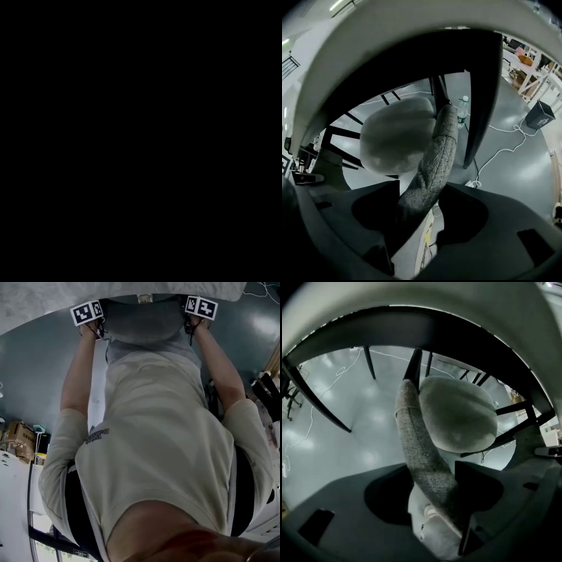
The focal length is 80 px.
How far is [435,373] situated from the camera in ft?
3.32

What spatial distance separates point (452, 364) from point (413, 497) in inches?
42.13

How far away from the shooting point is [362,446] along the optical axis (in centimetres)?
63.8

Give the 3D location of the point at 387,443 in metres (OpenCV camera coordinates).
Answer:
(-0.290, 0.177, 0.669)

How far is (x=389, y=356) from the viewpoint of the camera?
1.05 meters

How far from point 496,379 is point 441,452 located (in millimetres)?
1960

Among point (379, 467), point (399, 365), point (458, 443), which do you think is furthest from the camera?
point (399, 365)

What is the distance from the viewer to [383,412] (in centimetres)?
75.3

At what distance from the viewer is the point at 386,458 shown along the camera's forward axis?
0.63 meters

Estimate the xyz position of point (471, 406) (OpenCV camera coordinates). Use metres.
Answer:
(0.219, -0.067, 0.325)

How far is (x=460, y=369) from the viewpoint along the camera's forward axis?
1.14 meters

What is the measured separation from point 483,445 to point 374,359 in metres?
1.59

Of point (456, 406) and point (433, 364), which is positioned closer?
point (456, 406)

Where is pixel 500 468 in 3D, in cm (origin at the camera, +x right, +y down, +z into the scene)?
(91.0, 56.7, 64.3)

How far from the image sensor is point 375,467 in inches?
23.56

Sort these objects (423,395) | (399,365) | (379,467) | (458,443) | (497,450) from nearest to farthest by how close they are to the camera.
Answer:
(458,443) → (423,395) → (379,467) → (497,450) → (399,365)

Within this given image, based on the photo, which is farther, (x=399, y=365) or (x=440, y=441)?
(x=399, y=365)

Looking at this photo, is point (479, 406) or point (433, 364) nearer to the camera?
point (479, 406)

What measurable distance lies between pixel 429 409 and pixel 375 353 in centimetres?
154.8

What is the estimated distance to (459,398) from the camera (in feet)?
1.08

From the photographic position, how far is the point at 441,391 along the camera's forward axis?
33.0cm

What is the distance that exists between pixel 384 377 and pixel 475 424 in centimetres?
104.9

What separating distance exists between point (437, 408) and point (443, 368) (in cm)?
109.4
